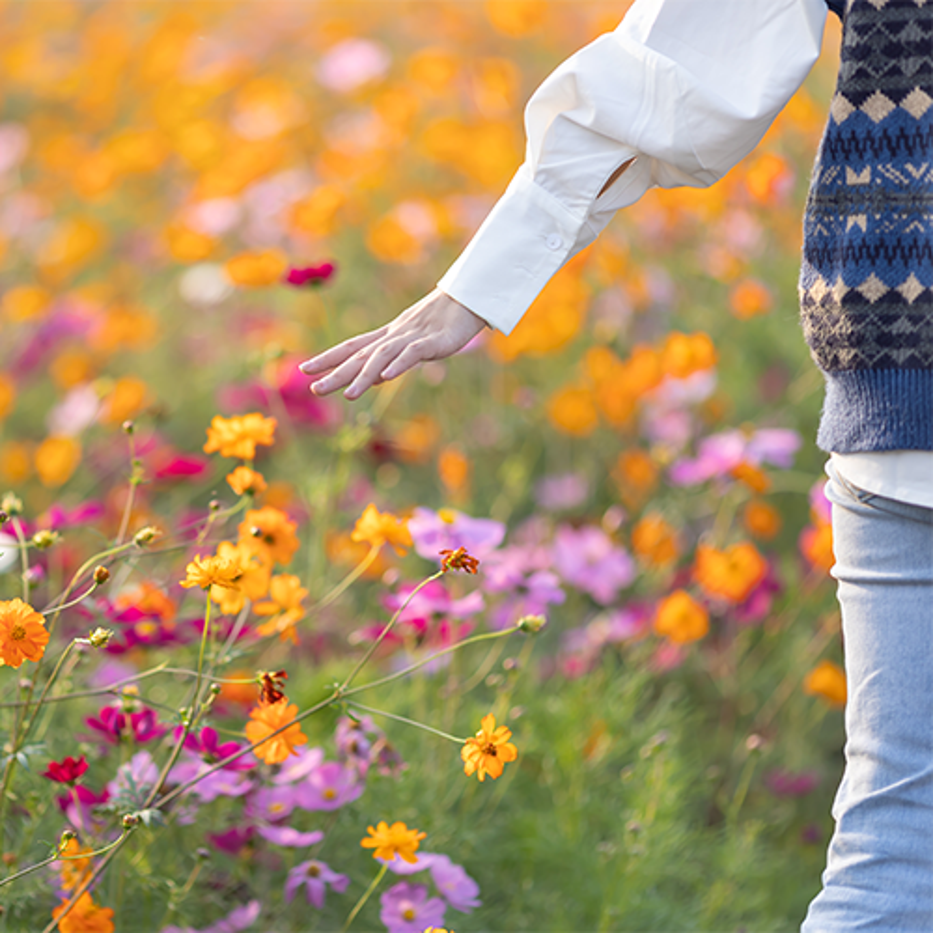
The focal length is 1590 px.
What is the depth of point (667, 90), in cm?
135.0
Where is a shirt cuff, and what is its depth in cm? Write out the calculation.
Pixel: (514, 254)
Opposite edges: (473, 312), (551, 194)
Apparent size = √((551 - 473)² + (312 - 194)²) = 141 px
True size ≈ 12.3 cm
Depth = focal length · true size / apparent size = 1590 · 12.3 / 141 = 138.7 cm
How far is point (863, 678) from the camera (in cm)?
133.5
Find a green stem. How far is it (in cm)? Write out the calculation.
Pixel: (407, 721)
Opposite edges: (348, 704), (463, 741)
Apparent size = √((463 - 348)² + (741 - 704)²) = 121 px
True size ≈ 10.2 cm
Depth = focal length · true size / apparent size = 1590 · 10.2 / 121 = 134.0 cm
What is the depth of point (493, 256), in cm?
138.2
